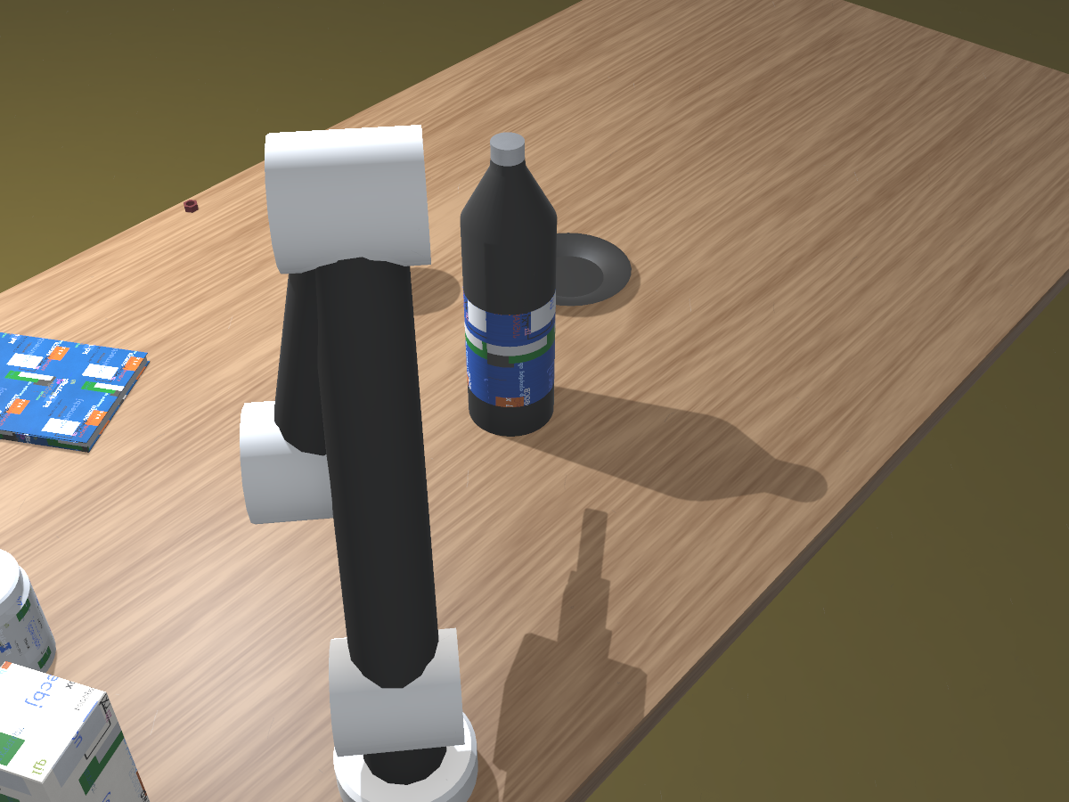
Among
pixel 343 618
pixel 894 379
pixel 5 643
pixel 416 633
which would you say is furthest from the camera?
pixel 894 379

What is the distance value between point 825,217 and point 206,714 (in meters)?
0.954

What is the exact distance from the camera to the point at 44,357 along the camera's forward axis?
130.7 centimetres

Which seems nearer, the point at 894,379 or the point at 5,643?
the point at 5,643

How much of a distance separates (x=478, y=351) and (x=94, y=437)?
0.399 m

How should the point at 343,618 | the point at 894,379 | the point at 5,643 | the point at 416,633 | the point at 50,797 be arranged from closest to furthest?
the point at 50,797
the point at 416,633
the point at 5,643
the point at 343,618
the point at 894,379

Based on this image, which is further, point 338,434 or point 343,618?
point 343,618

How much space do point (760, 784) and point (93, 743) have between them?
1.264m

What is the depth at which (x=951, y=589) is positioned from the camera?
210.4cm

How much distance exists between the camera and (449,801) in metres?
0.909

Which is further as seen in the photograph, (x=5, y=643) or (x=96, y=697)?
(x=5, y=643)

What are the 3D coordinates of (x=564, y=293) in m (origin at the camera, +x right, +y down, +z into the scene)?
(0.034, -0.123, 1.407)

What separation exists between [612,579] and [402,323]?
433 millimetres

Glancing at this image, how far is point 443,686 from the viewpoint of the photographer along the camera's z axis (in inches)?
33.41

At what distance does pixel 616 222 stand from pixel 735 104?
13.67 inches

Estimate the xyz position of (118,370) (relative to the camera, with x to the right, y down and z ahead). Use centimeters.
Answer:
(-43.7, -3.2, 129.3)

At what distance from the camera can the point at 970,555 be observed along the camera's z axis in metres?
2.160

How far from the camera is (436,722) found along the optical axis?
0.850 meters

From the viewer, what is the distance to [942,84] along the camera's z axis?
1.787 m

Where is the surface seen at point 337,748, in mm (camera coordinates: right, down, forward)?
(-137, 240, 852)

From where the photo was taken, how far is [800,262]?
4.790ft

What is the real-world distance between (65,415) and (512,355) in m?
0.462

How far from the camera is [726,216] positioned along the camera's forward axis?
1.531 metres
